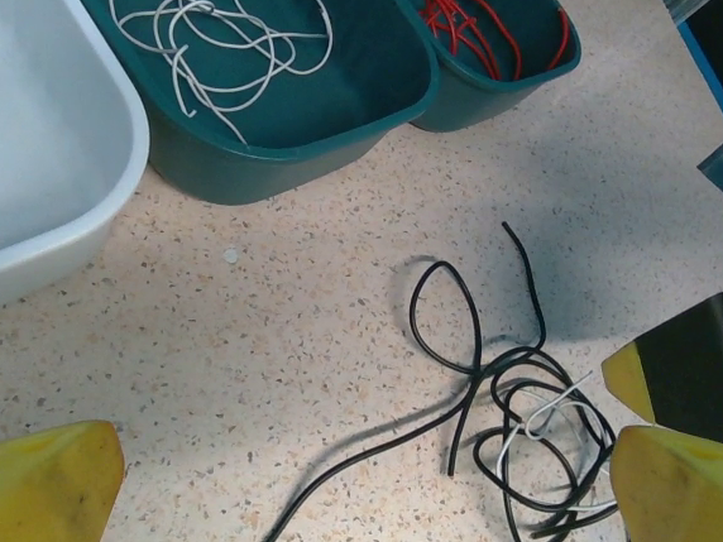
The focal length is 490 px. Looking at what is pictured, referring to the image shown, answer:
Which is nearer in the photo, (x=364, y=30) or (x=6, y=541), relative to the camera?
(x=6, y=541)

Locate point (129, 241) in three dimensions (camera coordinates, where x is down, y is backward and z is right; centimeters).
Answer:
(-1.3, -22.2, -10.5)

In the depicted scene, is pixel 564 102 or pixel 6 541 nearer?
pixel 6 541

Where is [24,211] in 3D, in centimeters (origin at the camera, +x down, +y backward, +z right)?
(-2.5, -20.4, -14.2)

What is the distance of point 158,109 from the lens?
0.181 meters

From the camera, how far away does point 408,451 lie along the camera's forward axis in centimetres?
24.5

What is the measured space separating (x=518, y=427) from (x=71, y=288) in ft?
0.783

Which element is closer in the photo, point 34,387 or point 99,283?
point 34,387

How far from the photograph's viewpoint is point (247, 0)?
1.013ft

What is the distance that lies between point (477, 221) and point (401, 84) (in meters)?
0.105

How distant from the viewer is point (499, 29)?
396 millimetres

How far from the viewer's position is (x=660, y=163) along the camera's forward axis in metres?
0.490

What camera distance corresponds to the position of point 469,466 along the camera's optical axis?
257 millimetres

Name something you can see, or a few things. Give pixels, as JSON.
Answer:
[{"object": "long strand", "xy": [345, 461]}]

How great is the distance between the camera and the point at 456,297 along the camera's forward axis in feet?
0.977

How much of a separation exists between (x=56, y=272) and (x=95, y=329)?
32mm

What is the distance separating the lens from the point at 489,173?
35.9cm

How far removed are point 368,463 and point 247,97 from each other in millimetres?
207
